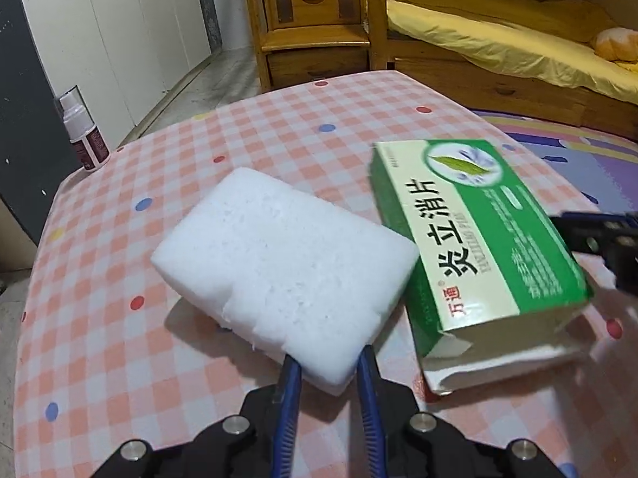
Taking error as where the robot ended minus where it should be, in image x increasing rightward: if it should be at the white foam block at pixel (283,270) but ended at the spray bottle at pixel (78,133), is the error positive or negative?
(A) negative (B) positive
A
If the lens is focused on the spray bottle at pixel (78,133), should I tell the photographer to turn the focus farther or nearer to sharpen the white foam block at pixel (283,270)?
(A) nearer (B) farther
A
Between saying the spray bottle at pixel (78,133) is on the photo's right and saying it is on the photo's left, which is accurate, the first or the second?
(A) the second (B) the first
A
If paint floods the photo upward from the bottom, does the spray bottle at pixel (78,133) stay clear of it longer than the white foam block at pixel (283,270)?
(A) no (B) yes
B
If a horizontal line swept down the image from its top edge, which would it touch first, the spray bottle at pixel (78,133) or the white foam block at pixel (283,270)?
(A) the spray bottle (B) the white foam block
A
